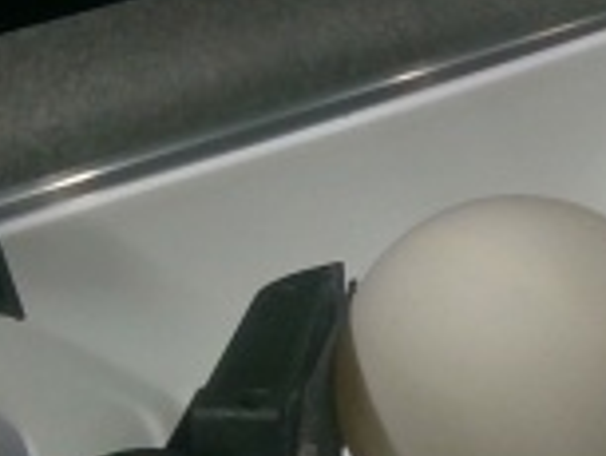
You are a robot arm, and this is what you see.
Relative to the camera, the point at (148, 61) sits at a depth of 134 centimeters.
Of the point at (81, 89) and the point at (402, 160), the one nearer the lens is the point at (402, 160).
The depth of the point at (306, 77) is 128 centimeters.
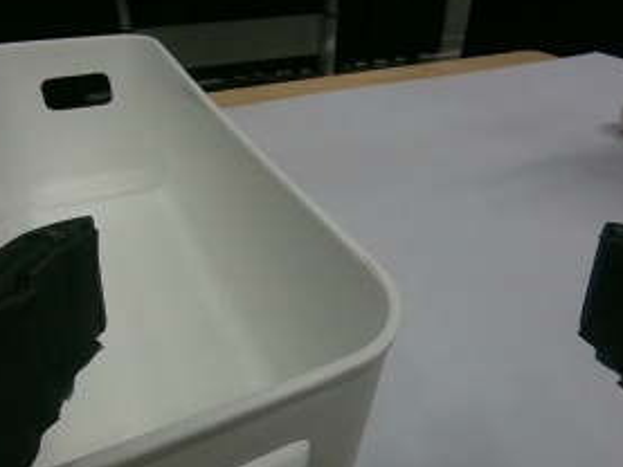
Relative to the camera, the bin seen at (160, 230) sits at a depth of 29 centimeters.
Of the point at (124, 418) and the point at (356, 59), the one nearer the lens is the point at (124, 418).
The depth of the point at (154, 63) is 28 centimeters.
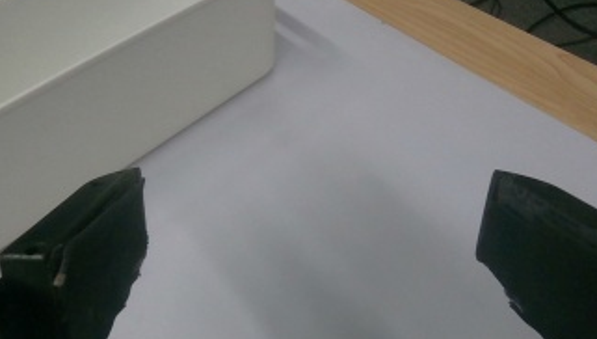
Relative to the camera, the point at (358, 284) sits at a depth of 23 centimeters.
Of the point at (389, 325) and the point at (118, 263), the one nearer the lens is the point at (118, 263).
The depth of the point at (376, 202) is 26 centimeters.
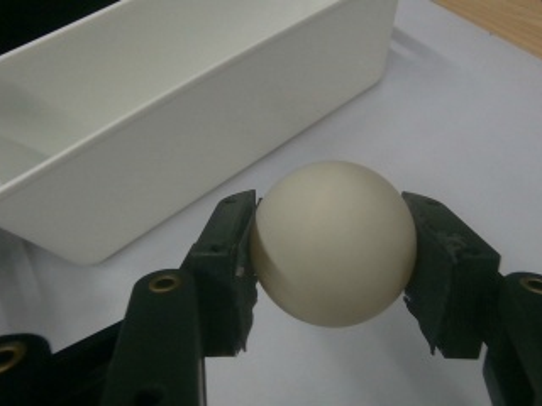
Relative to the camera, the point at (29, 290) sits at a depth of 25 centimeters.
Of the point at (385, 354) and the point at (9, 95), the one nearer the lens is the point at (385, 354).
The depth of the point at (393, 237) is 8 centimeters.
